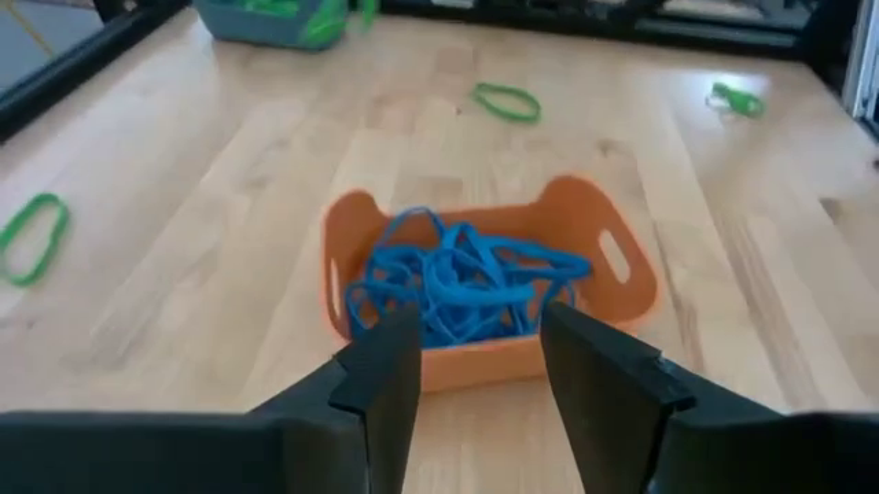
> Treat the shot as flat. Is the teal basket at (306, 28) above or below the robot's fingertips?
The teal basket at (306, 28) appears above the robot's fingertips in the shot.
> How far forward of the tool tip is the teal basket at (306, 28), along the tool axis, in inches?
15.0 inches more.
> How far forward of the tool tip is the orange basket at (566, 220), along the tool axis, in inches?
6.3 inches more.
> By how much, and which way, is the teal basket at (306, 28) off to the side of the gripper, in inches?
Looks like 5.7 inches to the left.
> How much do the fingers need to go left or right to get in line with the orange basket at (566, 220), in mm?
That's 63 millimeters to the right.
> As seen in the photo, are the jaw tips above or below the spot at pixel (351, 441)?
The jaw tips appear above the spot at pixel (351, 441) in the photo.
